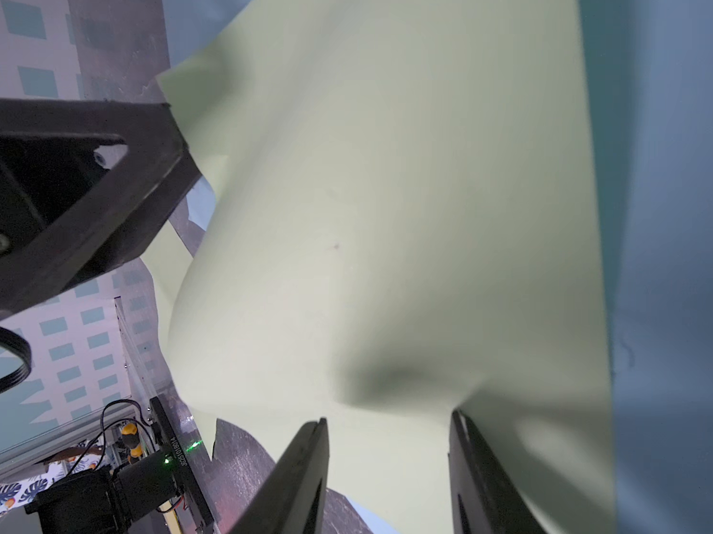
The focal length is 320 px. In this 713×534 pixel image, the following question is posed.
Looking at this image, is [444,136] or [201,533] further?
[201,533]

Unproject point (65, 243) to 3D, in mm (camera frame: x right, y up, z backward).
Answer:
(-98, 7, -117)

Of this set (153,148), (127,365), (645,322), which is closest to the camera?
(645,322)

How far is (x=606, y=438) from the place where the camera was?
0.066 m

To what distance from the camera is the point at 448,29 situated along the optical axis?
2.41 inches

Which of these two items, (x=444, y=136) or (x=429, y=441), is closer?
(x=444, y=136)

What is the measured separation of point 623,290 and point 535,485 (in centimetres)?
5.3

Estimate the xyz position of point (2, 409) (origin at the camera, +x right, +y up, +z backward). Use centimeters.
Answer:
(-60.7, -23.1, -61.0)

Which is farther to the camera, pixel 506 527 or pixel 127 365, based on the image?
pixel 127 365

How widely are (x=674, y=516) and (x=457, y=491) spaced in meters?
0.048

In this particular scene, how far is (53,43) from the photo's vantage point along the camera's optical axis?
415 millimetres

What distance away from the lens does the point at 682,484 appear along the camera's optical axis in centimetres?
5.8

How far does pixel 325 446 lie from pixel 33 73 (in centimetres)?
56.5

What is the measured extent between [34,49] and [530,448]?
23.73 inches

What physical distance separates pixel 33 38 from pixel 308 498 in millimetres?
569

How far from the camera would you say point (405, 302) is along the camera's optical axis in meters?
0.092

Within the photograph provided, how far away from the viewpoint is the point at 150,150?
115 mm

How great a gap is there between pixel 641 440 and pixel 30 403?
0.887 meters

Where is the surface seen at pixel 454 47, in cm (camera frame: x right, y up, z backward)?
(1.9, 4.0, -6.1)

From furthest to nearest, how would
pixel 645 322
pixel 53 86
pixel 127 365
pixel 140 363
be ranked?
pixel 127 365 → pixel 140 363 → pixel 53 86 → pixel 645 322

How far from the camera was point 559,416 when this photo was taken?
72 millimetres

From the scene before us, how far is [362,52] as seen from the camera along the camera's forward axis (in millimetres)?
74

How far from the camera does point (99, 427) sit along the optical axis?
2.406 feet
